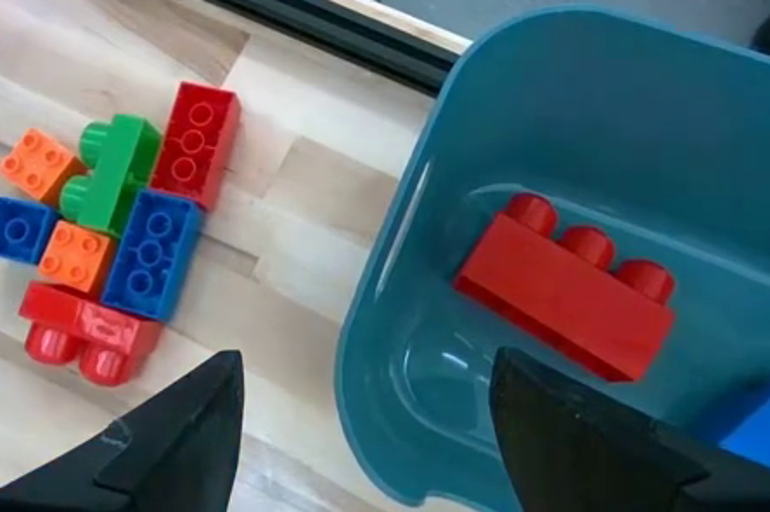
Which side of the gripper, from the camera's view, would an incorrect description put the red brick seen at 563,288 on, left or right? left
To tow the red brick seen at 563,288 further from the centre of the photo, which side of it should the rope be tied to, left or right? right
